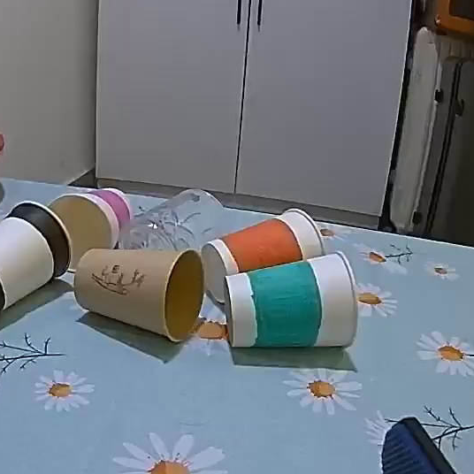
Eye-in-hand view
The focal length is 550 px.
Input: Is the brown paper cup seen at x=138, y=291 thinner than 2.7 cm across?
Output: No.
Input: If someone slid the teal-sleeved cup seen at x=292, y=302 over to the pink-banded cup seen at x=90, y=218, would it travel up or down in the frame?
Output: Up.
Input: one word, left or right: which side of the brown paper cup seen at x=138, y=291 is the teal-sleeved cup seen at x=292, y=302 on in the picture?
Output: Right.
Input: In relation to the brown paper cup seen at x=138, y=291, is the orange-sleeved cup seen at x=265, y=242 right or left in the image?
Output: Right.
